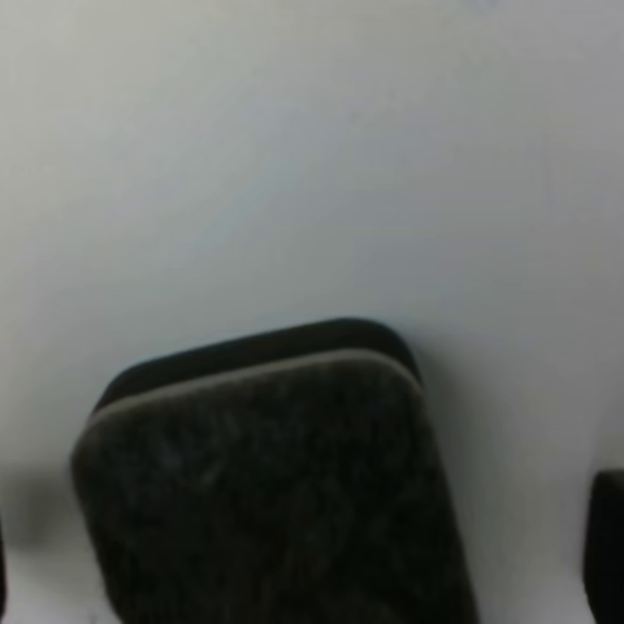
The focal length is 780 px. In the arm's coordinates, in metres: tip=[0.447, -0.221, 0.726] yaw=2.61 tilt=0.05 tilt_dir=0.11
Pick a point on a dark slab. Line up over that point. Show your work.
Dark slab: pixel (271, 482)
Going straight down, the gripper lands at: (298, 519)
Offset right in the picture ~ -0.003 m
Offset up in the picture ~ 0.018 m
Picture right, in the arm's axes = (cos(yaw), sin(yaw)) = (cos(2.61), sin(2.61)) = (-0.862, 0.507)
Picture up, in the arm's axes = (-sin(yaw), cos(yaw)) = (-0.507, -0.862)
Move = offset right * picture right + offset up * picture up = -0.003 * (-0.862, 0.507) + 0.018 * (-0.507, -0.862) = (-0.007, -0.017) m
Goal = tip + move = (0.447, -0.221) + (-0.007, -0.017) = (0.440, -0.238) m
Distance to move = sqrt((-0.007)**2 + (-0.017)**2) = 0.018 m
Lined up to begin with (within 0.02 m)? 0.018 < 0.02, so yes
